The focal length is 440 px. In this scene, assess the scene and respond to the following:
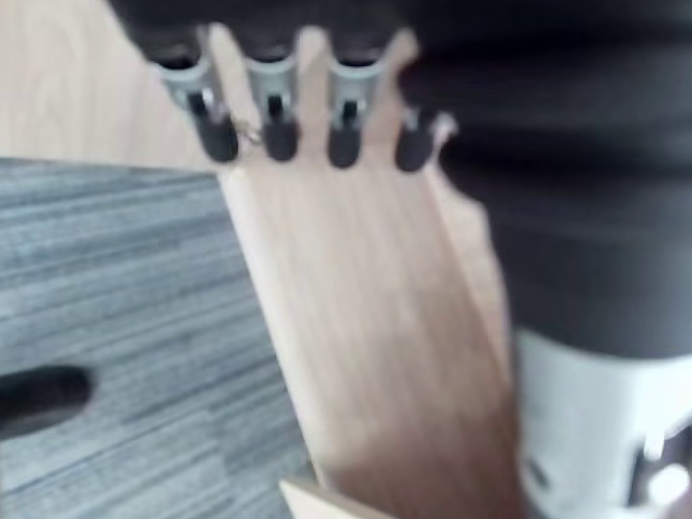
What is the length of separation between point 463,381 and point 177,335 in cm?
46.2

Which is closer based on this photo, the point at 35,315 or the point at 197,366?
the point at 35,315

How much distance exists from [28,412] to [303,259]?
14.68 inches

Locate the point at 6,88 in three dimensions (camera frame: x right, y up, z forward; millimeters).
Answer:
(-279, 140, 340)

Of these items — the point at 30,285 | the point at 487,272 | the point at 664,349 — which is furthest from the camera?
the point at 487,272

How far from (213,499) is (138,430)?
0.438 feet

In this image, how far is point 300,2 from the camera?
0.189ft

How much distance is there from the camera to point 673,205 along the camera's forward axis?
0.04 m

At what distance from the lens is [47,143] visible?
1.450 ft

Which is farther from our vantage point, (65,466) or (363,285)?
(363,285)

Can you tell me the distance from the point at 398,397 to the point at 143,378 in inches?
14.32

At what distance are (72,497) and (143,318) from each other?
0.21m

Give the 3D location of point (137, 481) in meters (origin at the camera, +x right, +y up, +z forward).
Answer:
(-0.251, -0.265, 0.530)

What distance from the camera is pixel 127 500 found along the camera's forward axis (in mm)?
521

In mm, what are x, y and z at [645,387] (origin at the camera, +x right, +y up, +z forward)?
(35, -15, 56)

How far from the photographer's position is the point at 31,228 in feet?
1.68

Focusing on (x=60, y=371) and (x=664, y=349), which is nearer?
(x=664, y=349)

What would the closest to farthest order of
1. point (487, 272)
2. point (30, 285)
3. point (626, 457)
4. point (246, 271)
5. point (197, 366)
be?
point (626, 457) → point (30, 285) → point (197, 366) → point (246, 271) → point (487, 272)

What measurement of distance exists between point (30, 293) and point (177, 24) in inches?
22.08

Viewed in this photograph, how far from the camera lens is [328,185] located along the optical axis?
68.3 cm

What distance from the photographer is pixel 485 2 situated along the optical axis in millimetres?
44

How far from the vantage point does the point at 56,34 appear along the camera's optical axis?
290mm

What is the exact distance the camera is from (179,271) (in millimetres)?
601
